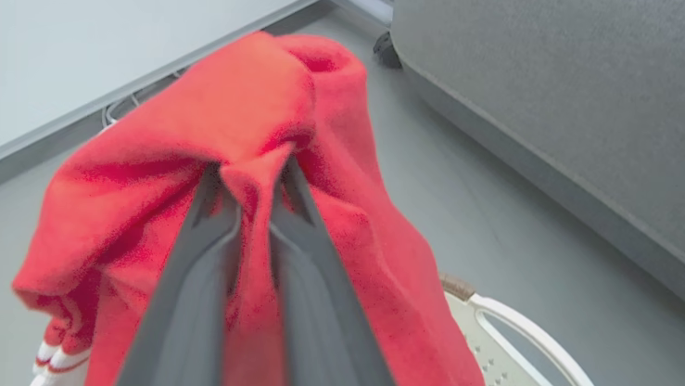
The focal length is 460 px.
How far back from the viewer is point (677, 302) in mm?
549

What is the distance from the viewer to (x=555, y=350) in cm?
35.0

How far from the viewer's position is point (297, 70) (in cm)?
9.1

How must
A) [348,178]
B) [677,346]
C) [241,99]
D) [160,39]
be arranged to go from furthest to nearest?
[160,39] > [677,346] > [348,178] > [241,99]

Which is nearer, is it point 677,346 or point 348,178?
point 348,178

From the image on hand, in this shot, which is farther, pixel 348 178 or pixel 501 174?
pixel 501 174

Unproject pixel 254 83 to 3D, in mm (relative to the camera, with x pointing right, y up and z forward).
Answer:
(-18, 23, 90)

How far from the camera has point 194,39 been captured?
666 millimetres

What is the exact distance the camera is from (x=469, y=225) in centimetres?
61.6

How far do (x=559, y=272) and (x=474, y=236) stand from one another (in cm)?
9.7

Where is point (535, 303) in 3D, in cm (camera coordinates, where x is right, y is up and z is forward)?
(21.0, -12.0, 56.3)

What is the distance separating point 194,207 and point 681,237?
18.68 inches

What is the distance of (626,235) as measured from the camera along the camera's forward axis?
498 mm

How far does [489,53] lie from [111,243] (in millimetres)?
471

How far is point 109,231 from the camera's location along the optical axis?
0.09 m

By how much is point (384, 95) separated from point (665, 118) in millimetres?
409

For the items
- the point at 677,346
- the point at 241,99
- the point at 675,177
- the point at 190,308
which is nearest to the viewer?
the point at 190,308

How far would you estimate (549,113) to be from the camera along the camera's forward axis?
1.555 ft

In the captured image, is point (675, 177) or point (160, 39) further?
point (160, 39)

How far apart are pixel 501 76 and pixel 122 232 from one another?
0.47m

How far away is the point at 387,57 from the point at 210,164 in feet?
2.36

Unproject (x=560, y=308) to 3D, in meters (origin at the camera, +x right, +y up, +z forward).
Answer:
(0.234, -0.123, 0.559)

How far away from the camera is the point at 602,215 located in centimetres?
50.9
